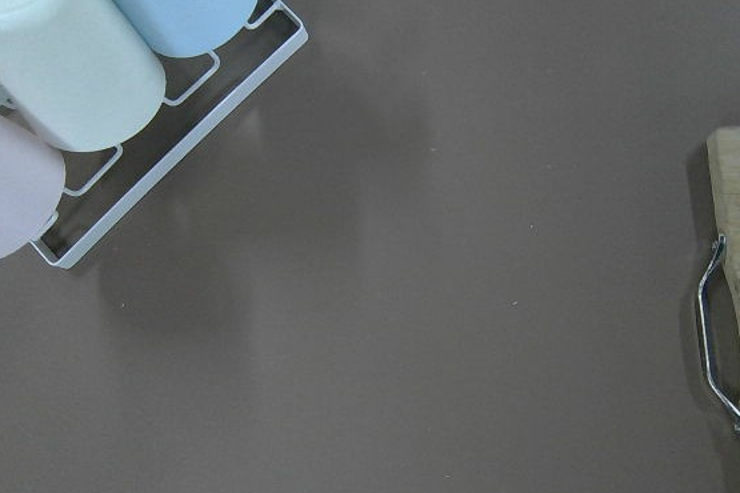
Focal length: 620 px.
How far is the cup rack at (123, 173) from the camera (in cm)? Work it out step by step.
Physical size ≈ 23.3 cm
Opposite edges: (31, 244), (281, 3)
Size in the image = √((281 − 31)² + (244 − 3)²) = 347 px
Depth = focal length × physical size ÷ size in the image = 620 × 23.3 ÷ 347 = 41.6 cm
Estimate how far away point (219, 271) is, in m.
0.401
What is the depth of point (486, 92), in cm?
39.8
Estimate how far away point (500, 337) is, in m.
0.374
